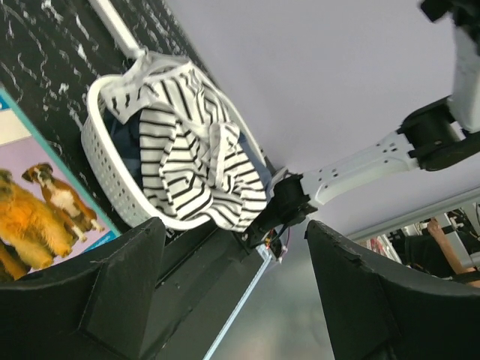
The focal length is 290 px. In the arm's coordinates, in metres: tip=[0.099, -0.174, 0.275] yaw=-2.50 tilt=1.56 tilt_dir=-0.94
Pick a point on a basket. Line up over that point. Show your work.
Basket: pixel (103, 142)
Going straight down, the gripper lands at: (44, 315)
Error right in the picture ≈ -0.032 m (as if seen from straight overhead; perspective puts the point's pixel right of the landing spot)
Error up in the picture ≈ 0.173 m
Picture right, in the arm's axes = (cos(yaw), sin(yaw)) = (cos(-2.50), sin(-2.50)) = (-0.801, -0.598)
Picture up, in the arm's axes = (-sin(yaw), cos(yaw)) = (0.598, -0.801)
Move = error right * picture right + error up * picture up = -0.032 * (-0.801, -0.598) + 0.173 * (0.598, -0.801) = (0.129, -0.119) m
New position = tip + move = (0.099, -0.174) + (0.129, -0.119) = (0.228, -0.293) m
Length of the move = sqrt(0.129^2 + (-0.119)^2) = 0.176 m
Lined up already (within 0.02 m)? 0.176 >= 0.02, so no
